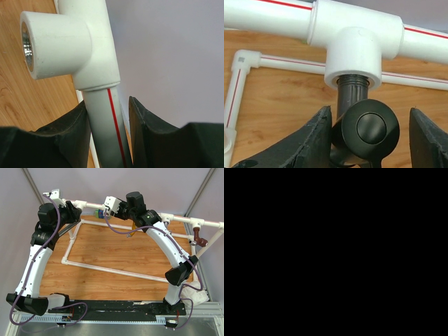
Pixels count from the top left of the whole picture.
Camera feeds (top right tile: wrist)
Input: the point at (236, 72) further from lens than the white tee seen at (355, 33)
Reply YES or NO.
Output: YES
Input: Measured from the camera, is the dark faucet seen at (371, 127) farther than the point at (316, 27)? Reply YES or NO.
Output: NO
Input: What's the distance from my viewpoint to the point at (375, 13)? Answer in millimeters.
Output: Close to 185 millimeters.
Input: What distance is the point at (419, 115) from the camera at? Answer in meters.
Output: It's 0.128 meters away.
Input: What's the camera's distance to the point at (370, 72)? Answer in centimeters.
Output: Roughly 16.5 centimeters.
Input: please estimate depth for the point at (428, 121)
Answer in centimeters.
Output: I'd estimate 11.9 centimeters.
